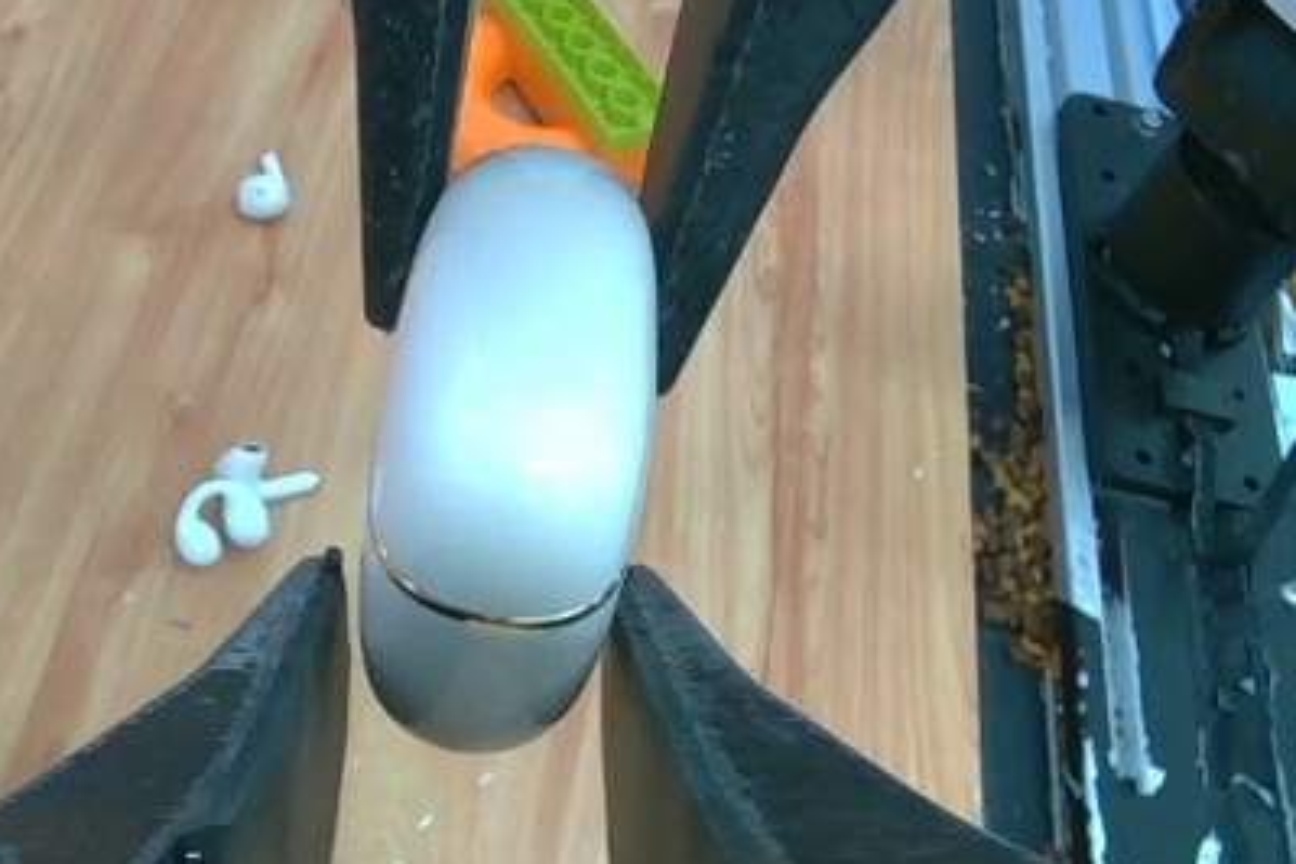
1. How wide does the white oval pod near [518, 417] measure, in cm? Roughly is fine. Digits only.
2
2. please estimate depth for the earbud near [267, 190]
[cm] Roughly is fine. Digits only.
49
3. How long is the white oval pod near [518, 417], in cm? Roughly is fine. Digits only.
5
4. Which of the white oval pod near [518, 417] and the green brick is at the greater distance from the camera?
green brick
